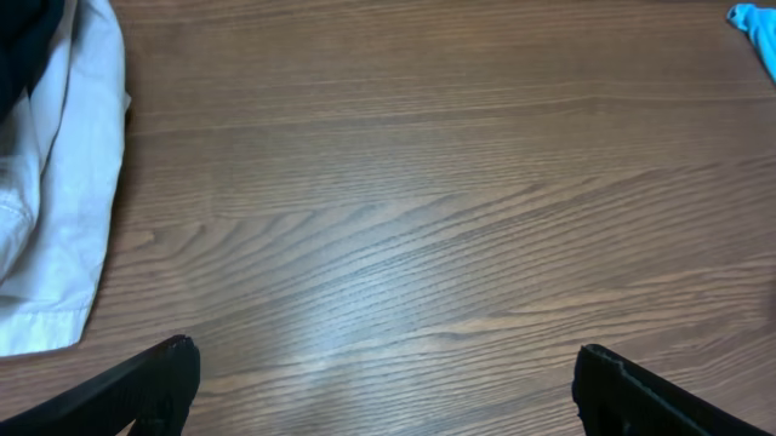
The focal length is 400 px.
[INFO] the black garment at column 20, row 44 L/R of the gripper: Left
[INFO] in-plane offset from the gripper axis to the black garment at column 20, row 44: Left: 22.3 cm and up: 6.3 cm
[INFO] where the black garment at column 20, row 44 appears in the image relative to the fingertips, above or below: Above
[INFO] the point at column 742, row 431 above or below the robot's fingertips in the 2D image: Below
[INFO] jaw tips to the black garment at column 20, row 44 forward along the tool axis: 18.9 cm
